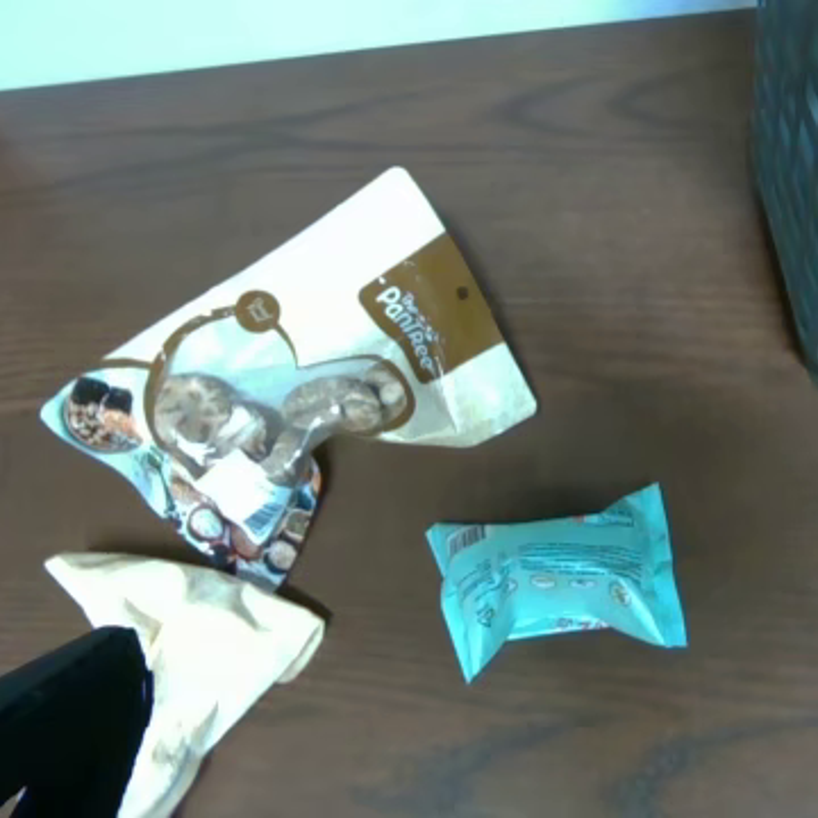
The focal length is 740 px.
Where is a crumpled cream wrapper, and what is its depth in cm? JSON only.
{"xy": [196, 648], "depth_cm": 35.5}
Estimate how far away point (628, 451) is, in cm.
41.5
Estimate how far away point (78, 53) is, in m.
0.654
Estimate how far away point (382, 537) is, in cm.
41.2
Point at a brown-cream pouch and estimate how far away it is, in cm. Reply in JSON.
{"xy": [321, 373], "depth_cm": 41.0}
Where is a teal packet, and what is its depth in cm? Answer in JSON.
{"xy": [564, 578], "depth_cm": 34.5}
